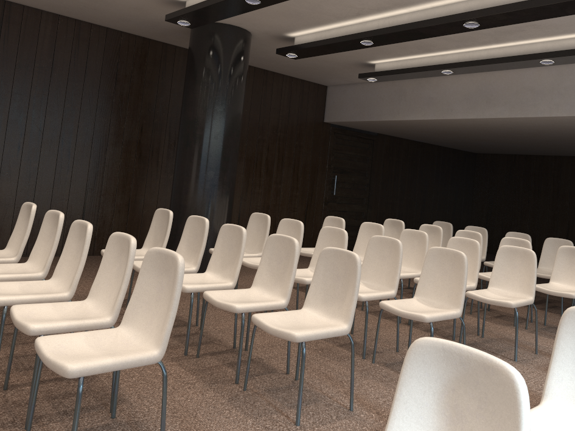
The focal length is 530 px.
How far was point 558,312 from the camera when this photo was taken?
22.4ft

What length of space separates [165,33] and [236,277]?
4.38m

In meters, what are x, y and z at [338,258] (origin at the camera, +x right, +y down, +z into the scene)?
(0.33, 0.27, 3.51)

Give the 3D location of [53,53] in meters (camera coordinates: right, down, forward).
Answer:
(-3.05, -2.10, 6.74)

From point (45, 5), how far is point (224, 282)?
179 inches

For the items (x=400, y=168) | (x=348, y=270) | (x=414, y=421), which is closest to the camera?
(x=414, y=421)

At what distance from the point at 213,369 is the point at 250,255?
2141 millimetres

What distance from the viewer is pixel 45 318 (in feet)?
9.55

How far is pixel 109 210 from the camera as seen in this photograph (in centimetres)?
754

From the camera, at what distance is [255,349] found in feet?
13.9

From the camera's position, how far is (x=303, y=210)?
9.89 meters

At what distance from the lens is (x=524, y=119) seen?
7.23 m

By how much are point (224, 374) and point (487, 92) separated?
5.72m

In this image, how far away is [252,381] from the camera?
11.8 ft

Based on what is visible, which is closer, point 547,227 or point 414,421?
point 414,421

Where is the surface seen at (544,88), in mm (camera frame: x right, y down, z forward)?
(3385, -1664, 6833)

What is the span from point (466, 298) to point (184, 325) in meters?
2.50

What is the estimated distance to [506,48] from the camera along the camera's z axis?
6146 mm

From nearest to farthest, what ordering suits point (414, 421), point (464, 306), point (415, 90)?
point (414, 421), point (464, 306), point (415, 90)

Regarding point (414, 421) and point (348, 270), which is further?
point (348, 270)

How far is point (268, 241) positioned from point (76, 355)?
1870 mm

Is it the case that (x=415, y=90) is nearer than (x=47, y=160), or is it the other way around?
(x=47, y=160)

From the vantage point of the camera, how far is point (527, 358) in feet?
15.5
